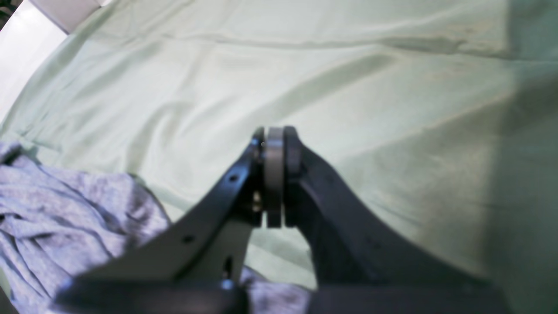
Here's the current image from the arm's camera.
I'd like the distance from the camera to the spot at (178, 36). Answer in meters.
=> That's 0.395 m.
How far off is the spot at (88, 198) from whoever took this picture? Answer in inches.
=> Depth: 10.8 in.
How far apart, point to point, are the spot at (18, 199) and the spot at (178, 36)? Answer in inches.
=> Straight line: 12.5 in.
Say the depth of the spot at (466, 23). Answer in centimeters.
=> 24.6 cm or so.
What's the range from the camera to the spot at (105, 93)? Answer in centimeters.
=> Its depth is about 38.8 cm.
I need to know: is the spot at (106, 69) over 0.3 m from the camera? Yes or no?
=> Yes.
